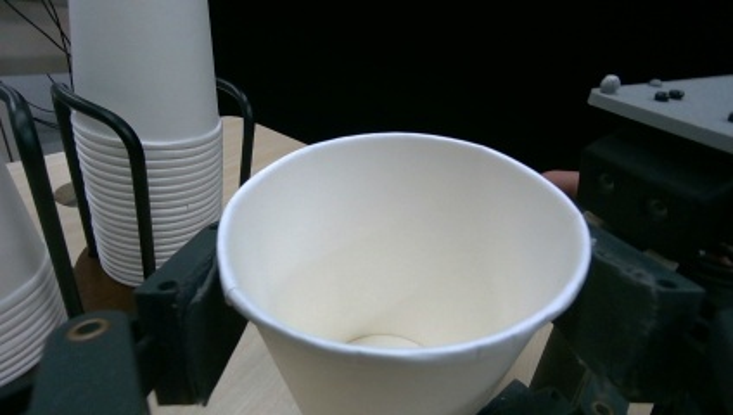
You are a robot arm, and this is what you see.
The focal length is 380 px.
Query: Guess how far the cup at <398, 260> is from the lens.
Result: around 11.1 cm
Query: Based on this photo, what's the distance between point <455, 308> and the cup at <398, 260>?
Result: around 2.1 cm
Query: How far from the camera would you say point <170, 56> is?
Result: around 17.5 cm
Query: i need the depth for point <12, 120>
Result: around 14.0 cm
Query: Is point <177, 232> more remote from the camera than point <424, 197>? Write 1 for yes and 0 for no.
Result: 1
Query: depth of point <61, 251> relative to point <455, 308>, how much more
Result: around 6.1 cm
